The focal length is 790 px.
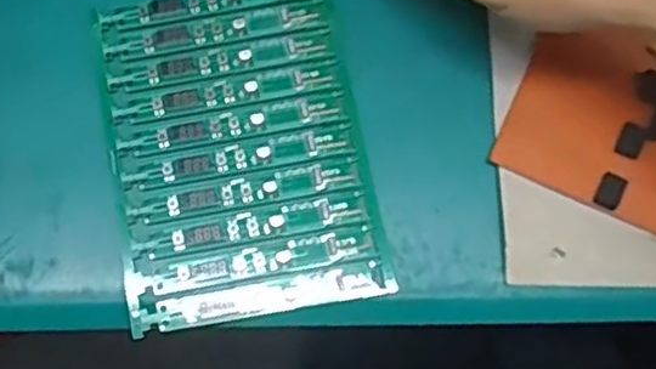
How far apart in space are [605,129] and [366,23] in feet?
0.406

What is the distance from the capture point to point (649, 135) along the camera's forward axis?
0.390m

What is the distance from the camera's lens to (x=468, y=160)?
384 millimetres

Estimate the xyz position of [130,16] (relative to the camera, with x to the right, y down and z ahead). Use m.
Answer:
(-0.100, -0.085, 0.388)

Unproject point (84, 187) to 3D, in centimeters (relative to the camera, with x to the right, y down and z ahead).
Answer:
(-11.7, 0.2, 37.0)

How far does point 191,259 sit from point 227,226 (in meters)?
0.023

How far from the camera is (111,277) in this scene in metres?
0.361

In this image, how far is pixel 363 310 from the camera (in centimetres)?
36.9

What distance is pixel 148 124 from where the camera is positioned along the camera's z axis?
0.376 m

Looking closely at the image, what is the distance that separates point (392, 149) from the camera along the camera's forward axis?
0.383m

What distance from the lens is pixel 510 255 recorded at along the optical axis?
1.234 feet

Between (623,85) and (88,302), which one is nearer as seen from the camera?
(88,302)

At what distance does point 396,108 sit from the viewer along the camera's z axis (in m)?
0.388

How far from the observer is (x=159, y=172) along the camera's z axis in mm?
371

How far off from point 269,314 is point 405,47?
5.78 inches

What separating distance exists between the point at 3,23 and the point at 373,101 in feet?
0.629

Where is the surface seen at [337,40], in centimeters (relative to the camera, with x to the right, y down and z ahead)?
(0.4, -7.1, 39.3)

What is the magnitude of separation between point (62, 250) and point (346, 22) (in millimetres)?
179
